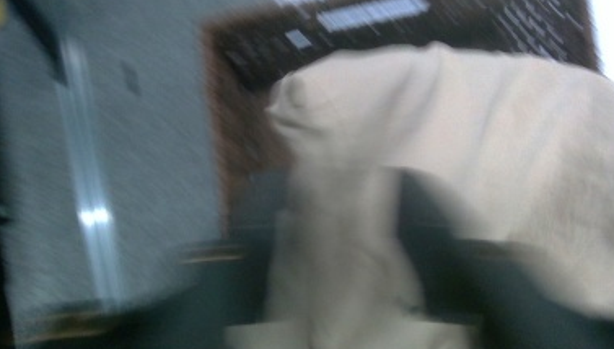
larger camera distance point (x=165, y=56) or point (x=355, y=13): Point (x=165, y=56).
viewer distance to the cloth at (x=486, y=142): 6 inches.
more distant: point (x=197, y=92) or point (x=507, y=72): Point (x=197, y=92).
front-most of point (x=162, y=206), point (x=228, y=95): Point (x=228, y=95).
point (x=113, y=41) observed depth: 41 inches.
